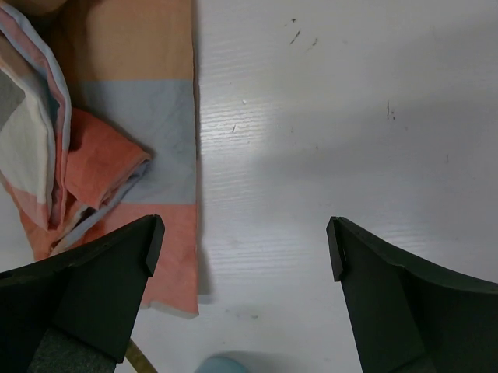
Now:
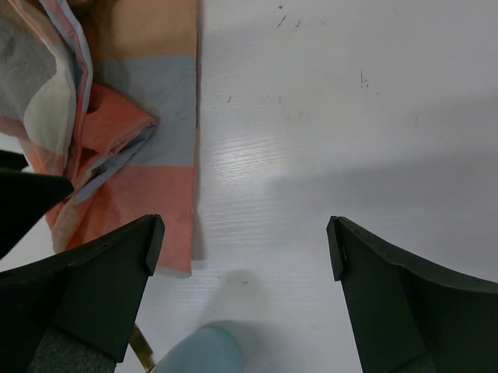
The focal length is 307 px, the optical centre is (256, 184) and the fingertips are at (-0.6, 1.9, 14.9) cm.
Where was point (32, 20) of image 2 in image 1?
out of view
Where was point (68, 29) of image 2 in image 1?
[35, 55]
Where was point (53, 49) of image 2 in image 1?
[19, 81]
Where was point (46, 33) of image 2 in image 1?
[7, 62]
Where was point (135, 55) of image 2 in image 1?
[119, 76]
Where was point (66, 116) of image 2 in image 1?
[45, 158]
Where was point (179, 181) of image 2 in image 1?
[180, 219]
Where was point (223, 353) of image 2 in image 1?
out of view
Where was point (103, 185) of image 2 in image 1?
[95, 223]
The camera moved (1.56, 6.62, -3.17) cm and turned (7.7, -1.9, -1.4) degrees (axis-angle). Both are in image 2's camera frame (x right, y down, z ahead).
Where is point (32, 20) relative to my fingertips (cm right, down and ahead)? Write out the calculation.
Match in image 1: out of view, so can't triangulate
Depth ≈ 24.3 cm
Right of the camera ≈ -18.0 cm
Down from the camera ≈ -13.2 cm
Offset = (right, down, depth) - fingertips = (-18.0, -13.2, 24.3) - (-0.6, 1.9, 14.9) = (-17.4, -15.1, 9.4) cm
Is that point where the fingertips would close? no
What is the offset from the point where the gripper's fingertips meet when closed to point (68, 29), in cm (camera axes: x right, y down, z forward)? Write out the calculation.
Match in image 1: (35, 55)
Lens distortion: small
With the camera's turn undone = (35, 55) rotated by (-7.7, 1.9, 1.4) degrees = (62, 99)
Disparity in y = 99 - 29 = 70 px
Pixels from centre = 99 - 184 = -85 px
Depth = (focal length · move down - pixels from centre · move ahead) / disparity = (307 · 6.62 - (-85) · (-3.17)) / 70 = (2032.34 - 269.45) / 70 = 1762.89 / 70 = 25.2 cm
Right of the camera ≈ -15.7 cm
Down from the camera ≈ -13.0 cm
Offset = (right, down, depth) - fingertips = (-15.7, -13.0, 25.2) - (-0.6, 1.9, 14.9) = (-15.1, -14.9, 10.3) cm
Is that point where the fingertips would close? no
